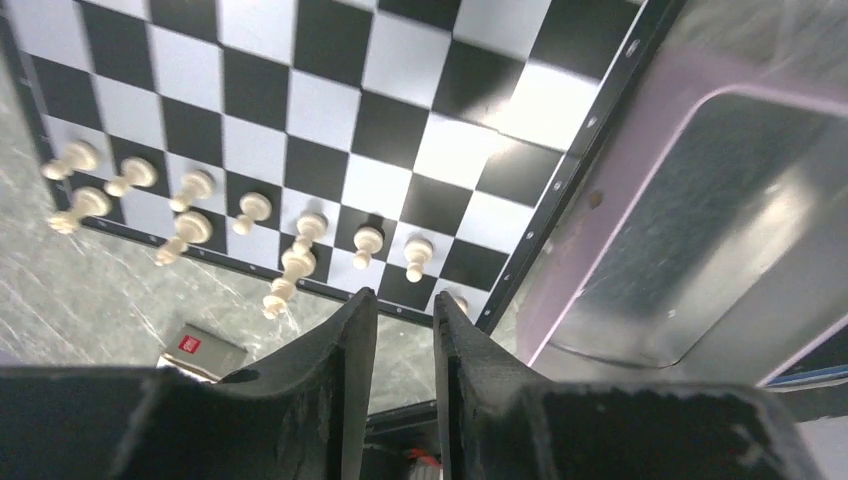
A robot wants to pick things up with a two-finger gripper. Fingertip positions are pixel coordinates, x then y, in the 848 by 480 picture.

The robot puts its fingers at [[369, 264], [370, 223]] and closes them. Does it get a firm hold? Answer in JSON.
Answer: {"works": true}

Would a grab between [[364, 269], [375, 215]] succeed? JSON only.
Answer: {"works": true}

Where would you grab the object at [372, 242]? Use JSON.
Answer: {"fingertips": [[368, 274], [375, 211]]}

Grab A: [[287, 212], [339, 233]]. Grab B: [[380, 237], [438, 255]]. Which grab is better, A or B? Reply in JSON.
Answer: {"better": "A", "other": "misses"}

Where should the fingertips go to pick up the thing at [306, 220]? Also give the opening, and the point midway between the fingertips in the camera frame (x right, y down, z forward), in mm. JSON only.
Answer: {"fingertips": [[281, 217], [341, 236]], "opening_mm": 33, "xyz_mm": [-60, -9, 234]}

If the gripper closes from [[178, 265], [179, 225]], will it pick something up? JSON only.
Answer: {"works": false, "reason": "misses"}

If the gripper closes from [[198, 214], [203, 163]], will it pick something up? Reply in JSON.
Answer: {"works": true}

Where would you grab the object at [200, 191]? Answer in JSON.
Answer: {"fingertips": [[173, 183], [217, 191]]}

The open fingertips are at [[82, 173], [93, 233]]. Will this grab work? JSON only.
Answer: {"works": true}

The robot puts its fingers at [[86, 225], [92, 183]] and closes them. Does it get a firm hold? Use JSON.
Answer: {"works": true}

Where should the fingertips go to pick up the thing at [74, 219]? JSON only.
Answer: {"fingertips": [[83, 220], [95, 187]]}

